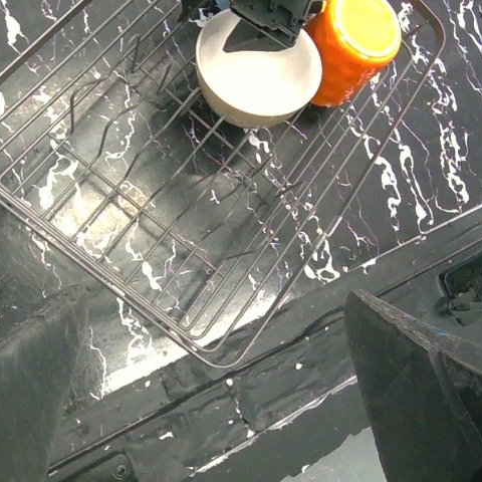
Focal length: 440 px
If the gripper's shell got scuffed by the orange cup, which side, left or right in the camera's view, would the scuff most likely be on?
right
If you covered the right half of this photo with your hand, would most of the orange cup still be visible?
no
